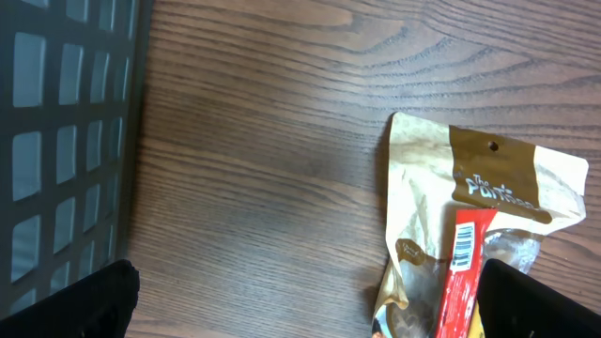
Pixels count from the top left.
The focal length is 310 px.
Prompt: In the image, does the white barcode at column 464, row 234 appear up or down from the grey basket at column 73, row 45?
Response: down

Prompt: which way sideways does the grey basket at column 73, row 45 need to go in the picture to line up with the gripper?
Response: right

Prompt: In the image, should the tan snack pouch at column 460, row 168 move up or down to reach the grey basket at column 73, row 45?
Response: up

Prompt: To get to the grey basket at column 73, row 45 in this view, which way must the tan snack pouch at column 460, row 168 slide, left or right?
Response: left

